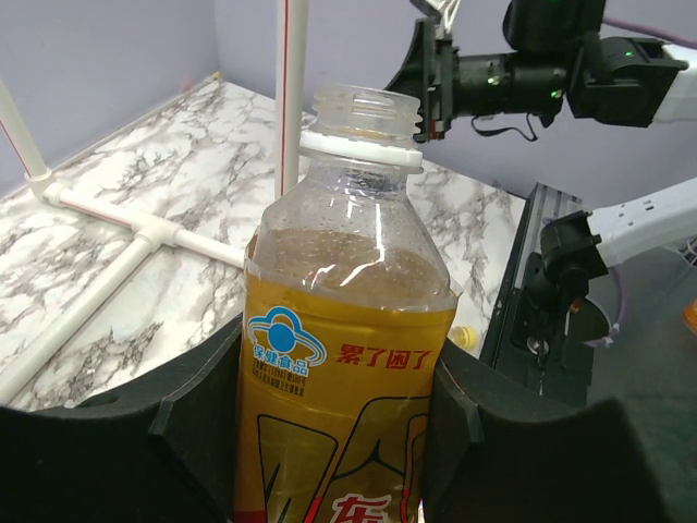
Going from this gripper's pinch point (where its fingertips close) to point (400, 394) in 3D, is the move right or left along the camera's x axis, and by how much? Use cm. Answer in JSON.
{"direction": "right", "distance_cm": 1.8}

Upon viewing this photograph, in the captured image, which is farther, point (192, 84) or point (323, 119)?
point (192, 84)

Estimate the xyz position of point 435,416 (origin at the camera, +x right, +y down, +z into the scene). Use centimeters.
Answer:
(1.9, 3.3, 9.5)

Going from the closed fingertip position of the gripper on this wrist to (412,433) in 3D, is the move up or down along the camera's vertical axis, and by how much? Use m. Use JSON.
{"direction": "down", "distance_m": 0.021}

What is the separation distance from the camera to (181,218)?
0.649m

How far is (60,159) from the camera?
688 millimetres

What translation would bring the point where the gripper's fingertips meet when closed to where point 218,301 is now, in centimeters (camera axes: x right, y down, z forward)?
(-16.9, 2.6, 41.2)

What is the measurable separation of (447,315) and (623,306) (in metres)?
0.698

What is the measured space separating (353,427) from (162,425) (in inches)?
1.69

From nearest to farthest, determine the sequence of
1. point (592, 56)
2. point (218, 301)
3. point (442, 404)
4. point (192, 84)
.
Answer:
point (442, 404)
point (592, 56)
point (218, 301)
point (192, 84)

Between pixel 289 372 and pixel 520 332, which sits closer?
pixel 289 372

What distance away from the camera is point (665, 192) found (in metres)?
0.492

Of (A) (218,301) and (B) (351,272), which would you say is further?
(A) (218,301)

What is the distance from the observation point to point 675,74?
0.361 metres

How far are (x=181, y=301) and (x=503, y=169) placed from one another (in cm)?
65.5

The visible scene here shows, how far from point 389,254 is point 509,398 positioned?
0.124 feet

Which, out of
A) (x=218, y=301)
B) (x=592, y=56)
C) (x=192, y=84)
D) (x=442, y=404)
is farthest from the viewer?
(x=192, y=84)

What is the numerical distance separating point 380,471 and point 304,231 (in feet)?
0.198

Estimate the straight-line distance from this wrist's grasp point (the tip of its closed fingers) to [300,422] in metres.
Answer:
0.055

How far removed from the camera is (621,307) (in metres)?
0.664

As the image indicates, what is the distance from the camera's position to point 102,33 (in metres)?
0.672

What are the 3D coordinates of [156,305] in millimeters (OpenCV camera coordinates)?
(-250, 50, 543)

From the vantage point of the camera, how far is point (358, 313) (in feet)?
0.292

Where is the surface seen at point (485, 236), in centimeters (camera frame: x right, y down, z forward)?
(22.8, -5.1, 73.0)

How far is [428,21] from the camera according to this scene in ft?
1.188

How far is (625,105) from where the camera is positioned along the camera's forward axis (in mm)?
377

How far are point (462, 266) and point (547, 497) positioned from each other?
645mm
